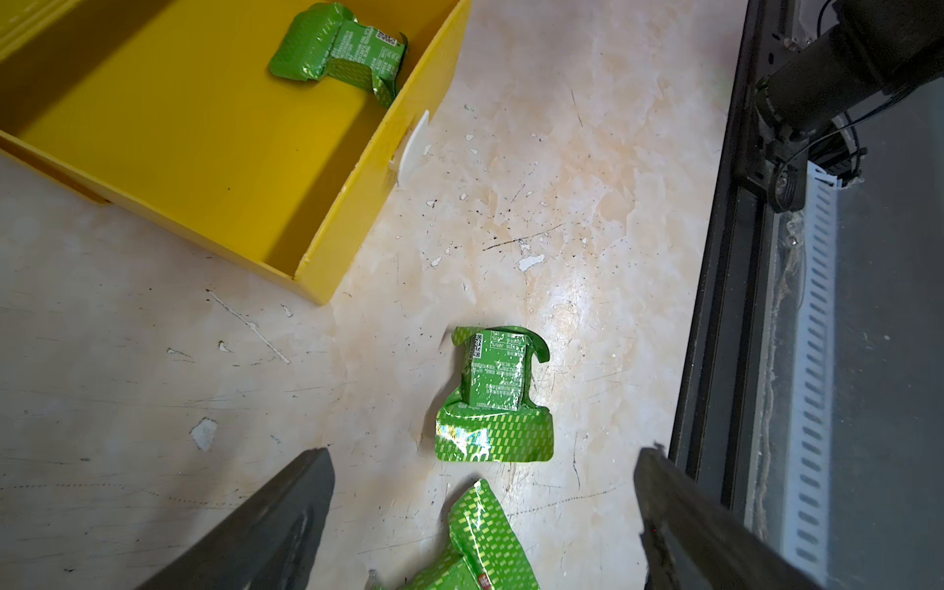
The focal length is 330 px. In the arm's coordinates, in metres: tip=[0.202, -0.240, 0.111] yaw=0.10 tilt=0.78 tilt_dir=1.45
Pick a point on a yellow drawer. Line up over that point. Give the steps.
Yellow drawer: at (145, 107)
Going straight down, the gripper lands at: (440, 430)
Offset right in the picture ≈ -0.176 m
Offset up in the picture ≈ 0.168 m
Picture right, in the arm's axes = (cos(yaw), sin(yaw)) = (cos(0.10), sin(0.10)) = (0.995, 0.100)
Picture up, in the arm's axes = (-sin(yaw), cos(yaw)) = (-0.100, 0.995)
Move = offset right × picture right + offset up × picture up = -0.176 × (0.995, 0.100) + 0.168 × (-0.100, 0.995) = (-0.192, 0.150) m
New position = tip + move = (0.202, -0.240) + (-0.192, 0.150) = (0.010, -0.090) m
Length of the move = √((-0.192)² + 0.150²) = 0.244 m
Lined up already (within 0.02 m)? 0.244 ≥ 0.02, so no
